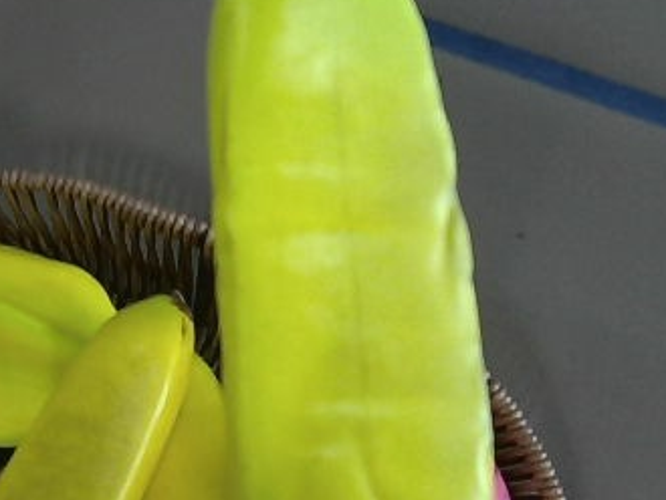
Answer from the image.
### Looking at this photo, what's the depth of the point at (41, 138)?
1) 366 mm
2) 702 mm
1)

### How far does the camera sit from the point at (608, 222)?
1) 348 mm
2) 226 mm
1)

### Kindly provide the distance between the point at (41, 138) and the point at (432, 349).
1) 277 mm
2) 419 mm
1)

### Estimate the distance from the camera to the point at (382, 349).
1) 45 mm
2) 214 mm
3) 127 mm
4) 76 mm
3)

